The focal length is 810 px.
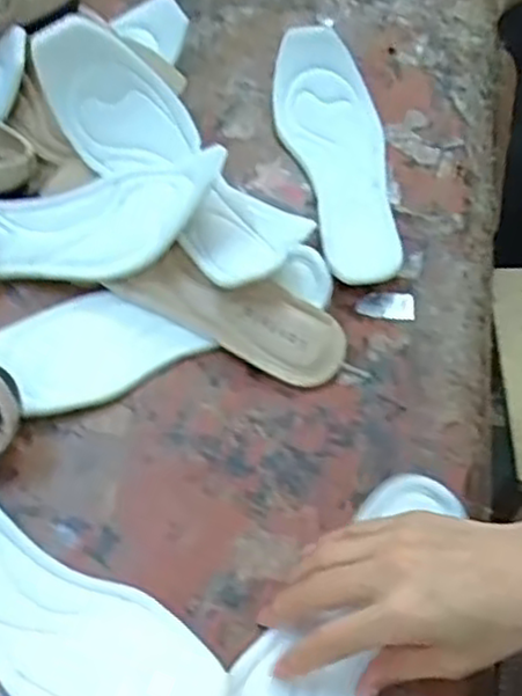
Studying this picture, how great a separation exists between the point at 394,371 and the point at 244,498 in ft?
0.430

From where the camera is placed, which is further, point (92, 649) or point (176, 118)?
point (176, 118)

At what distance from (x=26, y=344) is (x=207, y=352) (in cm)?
11.6

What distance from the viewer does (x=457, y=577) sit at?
371 mm

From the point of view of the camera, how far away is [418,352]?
533 millimetres

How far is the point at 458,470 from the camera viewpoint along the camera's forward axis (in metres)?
0.485

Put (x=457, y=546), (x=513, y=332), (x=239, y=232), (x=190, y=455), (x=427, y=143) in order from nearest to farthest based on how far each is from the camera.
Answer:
(x=457, y=546) → (x=190, y=455) → (x=239, y=232) → (x=427, y=143) → (x=513, y=332)

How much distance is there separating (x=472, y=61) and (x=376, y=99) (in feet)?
0.308

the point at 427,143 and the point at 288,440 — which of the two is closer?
the point at 288,440

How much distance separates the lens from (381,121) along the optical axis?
2.144ft

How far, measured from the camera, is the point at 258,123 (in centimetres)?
65.1

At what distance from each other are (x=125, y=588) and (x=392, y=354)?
0.739 ft

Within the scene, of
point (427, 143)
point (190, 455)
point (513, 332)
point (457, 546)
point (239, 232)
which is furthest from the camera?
point (513, 332)

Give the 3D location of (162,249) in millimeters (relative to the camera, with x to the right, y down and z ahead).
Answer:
(-64, -64, 535)

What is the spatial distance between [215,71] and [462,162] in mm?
218

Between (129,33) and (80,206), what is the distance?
0.202m

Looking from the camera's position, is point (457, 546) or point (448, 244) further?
point (448, 244)

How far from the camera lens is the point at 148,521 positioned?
0.469m

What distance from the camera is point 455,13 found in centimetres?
72.5

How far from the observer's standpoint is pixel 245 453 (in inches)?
19.45

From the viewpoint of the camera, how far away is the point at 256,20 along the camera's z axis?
721mm

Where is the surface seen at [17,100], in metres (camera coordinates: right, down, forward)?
(-0.177, -0.180, 0.600)

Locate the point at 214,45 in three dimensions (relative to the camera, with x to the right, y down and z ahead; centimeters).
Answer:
(-3.9, -25.8, 70.0)
